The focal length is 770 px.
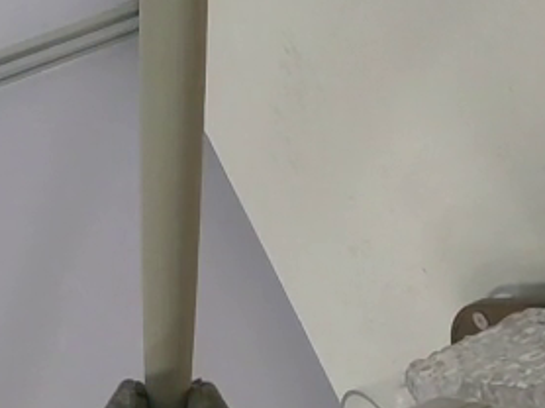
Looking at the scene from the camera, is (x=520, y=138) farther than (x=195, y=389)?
Yes

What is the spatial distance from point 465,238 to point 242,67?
301 mm

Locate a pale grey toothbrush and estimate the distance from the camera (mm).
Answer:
(171, 130), 135 mm

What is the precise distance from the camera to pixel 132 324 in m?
0.862

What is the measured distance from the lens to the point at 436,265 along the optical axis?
0.531m

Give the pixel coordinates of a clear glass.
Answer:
(528,395)

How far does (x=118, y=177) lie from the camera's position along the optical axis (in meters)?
0.916

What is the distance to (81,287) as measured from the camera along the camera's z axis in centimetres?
86.1

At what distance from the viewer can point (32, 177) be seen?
889mm

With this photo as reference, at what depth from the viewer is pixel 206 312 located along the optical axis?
2.911ft

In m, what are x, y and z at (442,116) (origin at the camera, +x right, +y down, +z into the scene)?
(0.097, -0.049, 0.472)

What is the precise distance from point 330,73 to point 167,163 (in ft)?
1.473

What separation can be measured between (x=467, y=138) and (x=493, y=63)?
0.168 feet

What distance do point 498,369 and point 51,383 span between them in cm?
60.6

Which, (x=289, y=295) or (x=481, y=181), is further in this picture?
(x=289, y=295)

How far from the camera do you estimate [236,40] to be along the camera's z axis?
2.307ft

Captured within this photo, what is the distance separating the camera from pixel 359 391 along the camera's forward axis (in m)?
0.733

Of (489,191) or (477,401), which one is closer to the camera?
(477,401)

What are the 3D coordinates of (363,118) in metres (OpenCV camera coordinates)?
(0.061, -0.057, 0.551)
